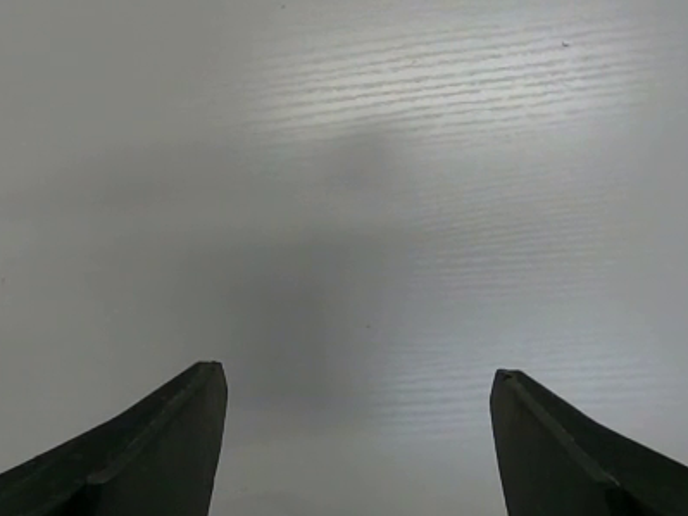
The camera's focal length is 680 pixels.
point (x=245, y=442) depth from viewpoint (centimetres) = 34
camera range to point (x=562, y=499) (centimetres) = 9
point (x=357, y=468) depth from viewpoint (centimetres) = 34
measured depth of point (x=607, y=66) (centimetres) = 30
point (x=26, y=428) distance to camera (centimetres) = 34
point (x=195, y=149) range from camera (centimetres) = 31
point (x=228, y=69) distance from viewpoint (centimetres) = 30
